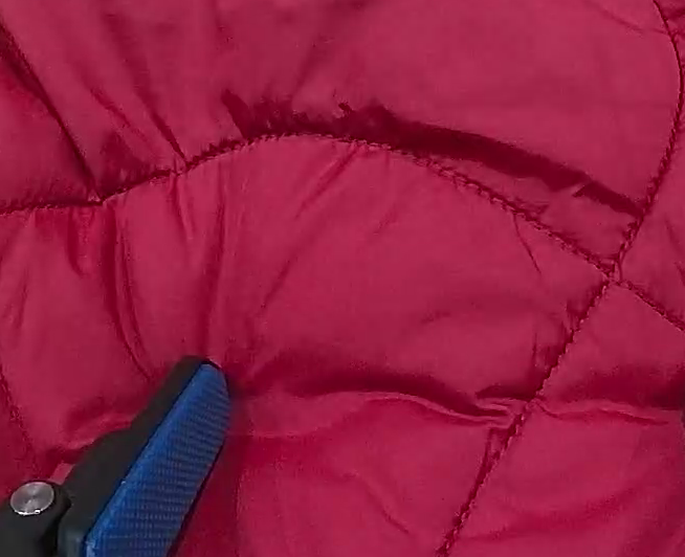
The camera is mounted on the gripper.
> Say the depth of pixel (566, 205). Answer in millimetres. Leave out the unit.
116
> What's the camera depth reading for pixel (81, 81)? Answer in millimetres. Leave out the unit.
134
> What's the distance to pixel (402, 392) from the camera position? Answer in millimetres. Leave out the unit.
114
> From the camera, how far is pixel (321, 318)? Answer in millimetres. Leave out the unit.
116
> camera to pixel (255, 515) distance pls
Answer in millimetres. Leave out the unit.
112
